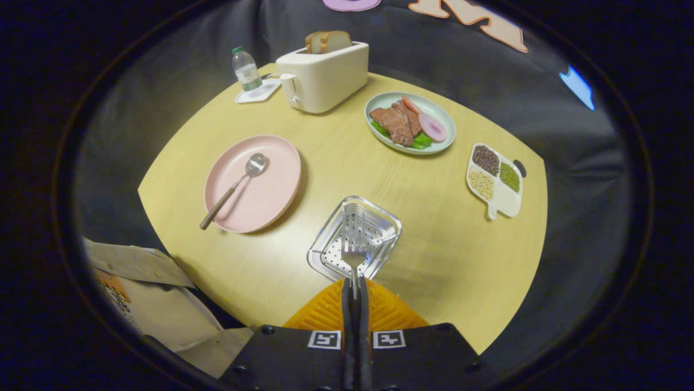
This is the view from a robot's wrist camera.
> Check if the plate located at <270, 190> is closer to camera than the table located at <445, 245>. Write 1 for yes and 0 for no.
0
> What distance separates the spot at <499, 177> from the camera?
Looks like 30.3 centimeters.
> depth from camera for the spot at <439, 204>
It's about 30.8 centimeters away.
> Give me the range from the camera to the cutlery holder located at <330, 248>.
Somewhere near 28.8 centimeters.
